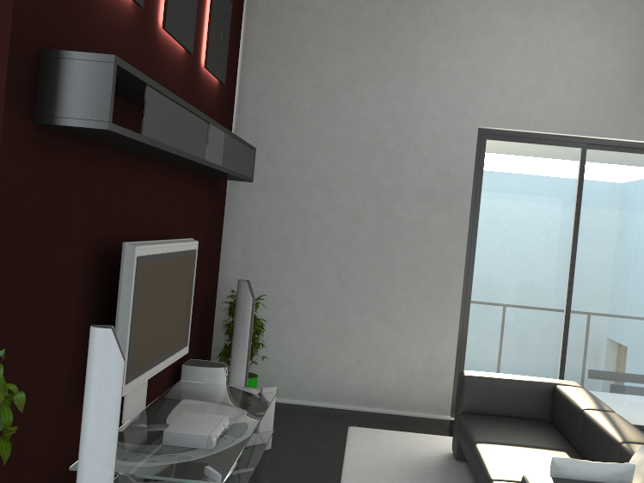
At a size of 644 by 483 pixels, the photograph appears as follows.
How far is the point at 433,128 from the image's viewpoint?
6.94 metres

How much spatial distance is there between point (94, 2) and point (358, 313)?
4115 millimetres

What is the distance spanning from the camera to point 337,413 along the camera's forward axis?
6.83m

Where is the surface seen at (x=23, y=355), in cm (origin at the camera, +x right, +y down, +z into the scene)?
(-124, 47, 322)

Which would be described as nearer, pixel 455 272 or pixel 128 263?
pixel 128 263

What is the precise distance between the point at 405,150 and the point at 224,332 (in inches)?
93.0

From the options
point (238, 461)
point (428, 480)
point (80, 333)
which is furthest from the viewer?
point (428, 480)

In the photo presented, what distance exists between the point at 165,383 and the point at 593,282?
3970 millimetres

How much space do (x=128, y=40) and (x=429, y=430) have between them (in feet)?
13.6

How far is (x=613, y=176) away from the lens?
696 centimetres

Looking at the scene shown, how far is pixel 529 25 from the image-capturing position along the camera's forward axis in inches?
270

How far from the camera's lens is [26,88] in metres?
3.00

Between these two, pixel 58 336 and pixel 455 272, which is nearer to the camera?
pixel 58 336

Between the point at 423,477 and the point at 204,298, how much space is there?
8.03ft

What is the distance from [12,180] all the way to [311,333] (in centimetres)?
437

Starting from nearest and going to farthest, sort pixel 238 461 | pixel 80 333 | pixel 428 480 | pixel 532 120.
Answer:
pixel 80 333 < pixel 238 461 < pixel 428 480 < pixel 532 120

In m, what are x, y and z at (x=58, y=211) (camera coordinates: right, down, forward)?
(-1.17, -0.13, 3.41)

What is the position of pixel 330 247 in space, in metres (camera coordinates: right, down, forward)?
(0.08, 0.05, 7.03)

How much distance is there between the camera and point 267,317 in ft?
23.2

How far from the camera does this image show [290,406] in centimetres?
694

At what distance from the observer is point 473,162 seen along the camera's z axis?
272 inches

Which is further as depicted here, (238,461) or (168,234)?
(168,234)

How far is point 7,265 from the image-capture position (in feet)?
9.83
